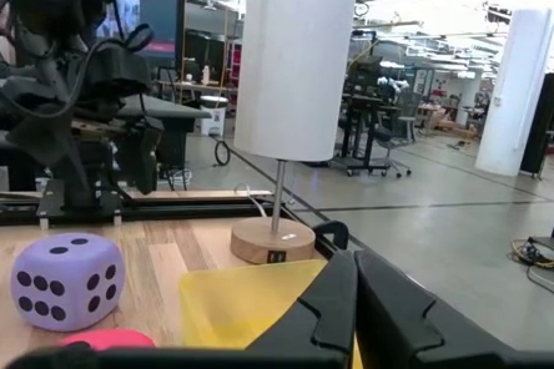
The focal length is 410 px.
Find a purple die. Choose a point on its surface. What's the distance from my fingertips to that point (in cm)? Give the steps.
Where the fingertips would meet: pixel (355, 266), depth ≈ 10.9 cm
Purple die: pixel (69, 269), depth ≈ 40.0 cm
Ahead = object depth - fingertip depth = 40.0 - 10.9 = 29.1 cm
Right of the fingertips ≈ -25.4 cm
Down from the fingertips ≈ 5.4 cm
Total distance = sqrt(ahead^2 + right^2 + down^2) = sqrt(29.1^2 + (-25.4)^2 + 5.4^2) = 39.0 cm
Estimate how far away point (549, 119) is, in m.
5.209
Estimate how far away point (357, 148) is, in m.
5.445
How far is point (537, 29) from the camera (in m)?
4.774
